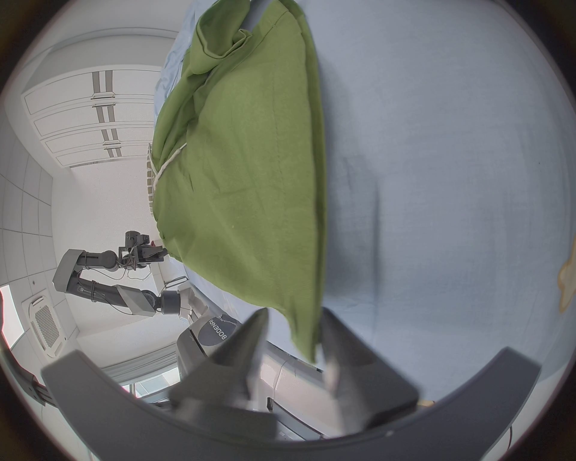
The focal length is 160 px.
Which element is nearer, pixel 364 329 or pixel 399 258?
pixel 399 258

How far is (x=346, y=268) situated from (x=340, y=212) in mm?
32

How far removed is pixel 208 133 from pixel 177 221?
17.1 centimetres

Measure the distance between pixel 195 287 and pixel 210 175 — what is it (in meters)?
0.404

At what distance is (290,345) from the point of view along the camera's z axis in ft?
0.463

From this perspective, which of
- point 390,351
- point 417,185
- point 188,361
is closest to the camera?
point 417,185

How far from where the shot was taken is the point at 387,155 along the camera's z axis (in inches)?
2.21

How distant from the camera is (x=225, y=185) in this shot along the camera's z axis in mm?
132

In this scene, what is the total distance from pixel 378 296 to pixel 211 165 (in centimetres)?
18.1

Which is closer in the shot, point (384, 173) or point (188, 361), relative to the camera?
point (384, 173)

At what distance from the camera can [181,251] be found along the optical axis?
0.213 metres

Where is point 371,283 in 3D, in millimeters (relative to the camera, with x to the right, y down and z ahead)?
(46, 29, 76)

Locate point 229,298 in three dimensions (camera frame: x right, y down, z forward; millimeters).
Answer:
(-84, 98, 208)

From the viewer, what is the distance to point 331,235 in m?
0.084

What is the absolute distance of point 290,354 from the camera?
149 millimetres

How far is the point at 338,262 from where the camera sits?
0.281 ft

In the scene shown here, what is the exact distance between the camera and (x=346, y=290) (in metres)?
0.087

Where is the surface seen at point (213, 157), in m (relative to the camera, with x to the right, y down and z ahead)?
(-0.075, -0.075, 0.140)

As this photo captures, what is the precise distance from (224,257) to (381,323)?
148 millimetres

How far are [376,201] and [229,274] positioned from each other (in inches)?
5.39

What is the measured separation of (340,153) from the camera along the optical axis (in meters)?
0.070

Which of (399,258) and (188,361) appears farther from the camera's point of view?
(188,361)

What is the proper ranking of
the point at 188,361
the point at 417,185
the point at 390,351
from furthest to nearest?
the point at 188,361
the point at 390,351
the point at 417,185
